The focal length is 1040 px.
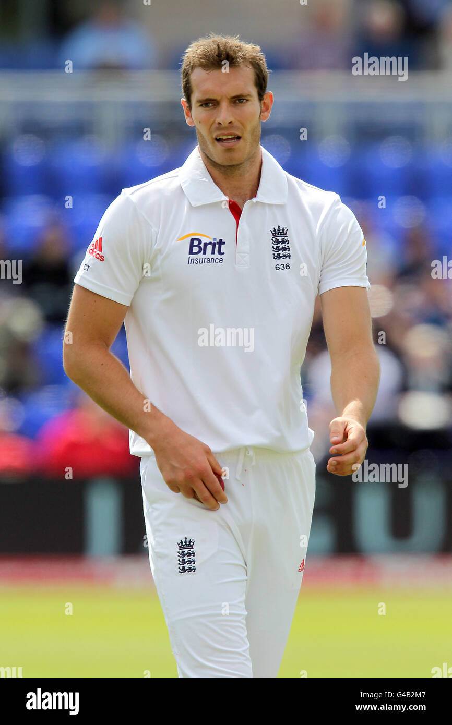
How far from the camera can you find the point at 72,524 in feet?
26.5

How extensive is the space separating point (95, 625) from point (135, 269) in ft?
13.4

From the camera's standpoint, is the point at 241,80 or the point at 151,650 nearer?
the point at 241,80

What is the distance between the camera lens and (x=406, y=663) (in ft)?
19.1

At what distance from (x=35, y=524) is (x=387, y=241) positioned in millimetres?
4422

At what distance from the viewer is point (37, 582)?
7.84 meters

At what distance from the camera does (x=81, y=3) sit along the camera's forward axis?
13.5 metres

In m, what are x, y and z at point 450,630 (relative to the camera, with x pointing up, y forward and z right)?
(-1.70, 6.61, 1.42)

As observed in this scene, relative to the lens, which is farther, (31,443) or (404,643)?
(31,443)

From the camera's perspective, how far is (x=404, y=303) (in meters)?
9.28

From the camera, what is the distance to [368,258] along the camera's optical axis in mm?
9586

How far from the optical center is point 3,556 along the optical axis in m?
8.20

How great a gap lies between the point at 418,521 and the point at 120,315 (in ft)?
17.5

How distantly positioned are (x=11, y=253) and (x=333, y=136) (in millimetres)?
3908

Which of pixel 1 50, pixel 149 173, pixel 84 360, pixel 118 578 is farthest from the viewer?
pixel 1 50

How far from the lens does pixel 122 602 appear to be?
24.3 feet

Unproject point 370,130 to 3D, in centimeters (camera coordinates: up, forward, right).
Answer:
(258, 1161, 161)

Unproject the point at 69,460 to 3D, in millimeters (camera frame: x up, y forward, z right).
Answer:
(-784, 8359, -1257)

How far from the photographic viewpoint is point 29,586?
25.5ft

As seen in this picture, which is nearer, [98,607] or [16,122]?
[98,607]

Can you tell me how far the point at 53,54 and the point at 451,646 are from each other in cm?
930

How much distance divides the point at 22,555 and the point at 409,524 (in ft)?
9.93

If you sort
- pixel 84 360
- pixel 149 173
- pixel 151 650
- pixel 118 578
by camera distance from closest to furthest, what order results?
pixel 84 360, pixel 151 650, pixel 118 578, pixel 149 173
